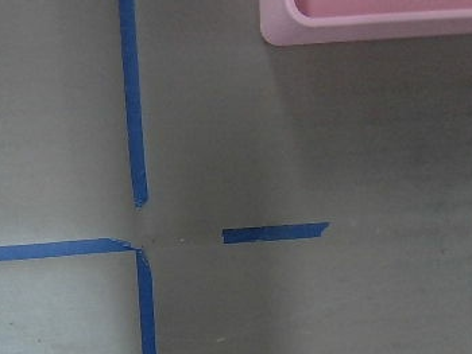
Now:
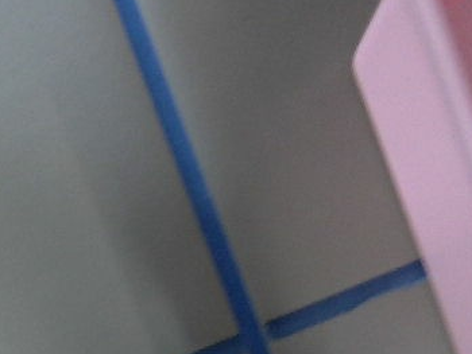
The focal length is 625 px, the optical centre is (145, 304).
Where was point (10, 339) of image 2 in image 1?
out of view
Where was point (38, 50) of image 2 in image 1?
out of view
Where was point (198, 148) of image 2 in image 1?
out of view
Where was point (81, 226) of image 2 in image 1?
out of view
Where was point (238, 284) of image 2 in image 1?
out of view
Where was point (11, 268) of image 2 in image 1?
out of view
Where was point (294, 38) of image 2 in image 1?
out of view
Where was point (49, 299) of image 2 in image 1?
out of view
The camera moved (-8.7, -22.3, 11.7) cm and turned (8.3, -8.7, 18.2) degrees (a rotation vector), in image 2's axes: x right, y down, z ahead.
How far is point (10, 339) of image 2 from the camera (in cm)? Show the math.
Match in image 1: out of view, so can't triangulate
Depth ≈ 31.6 cm
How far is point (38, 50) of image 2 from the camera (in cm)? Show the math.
Match in image 1: out of view, so can't triangulate
Depth ≈ 30.4 cm
